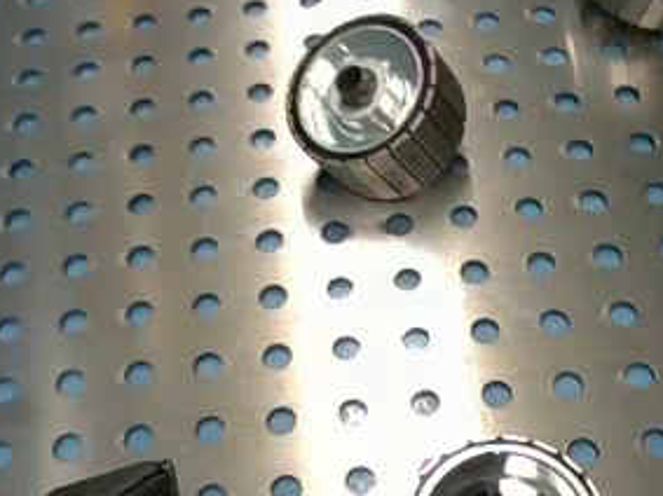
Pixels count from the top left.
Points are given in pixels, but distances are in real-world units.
Prompt: Work out how far point (291, 97) is from point (258, 29). A rough figure will do. Reply in plain English.
Response: 0.04 m

Prompt: What's the camera-distance offset of point (242, 122) beyond point (48, 403)? A rough figure will do. Reply in plain English.
Response: It's 0.04 m farther away.

Prompt: Could you estimate how far point (258, 29) is from the camera? A rough figure will do. Reply in plain English.
Response: It's 0.26 m away.

Prompt: distance from camera to point (263, 412)? A rough figure will do. Reply in plain English.
Response: Its depth is about 0.20 m.

Prompt: From the camera, how far is point (514, 338)? A rough figure will do. Reply in plain English.
Response: 0.20 m from the camera.

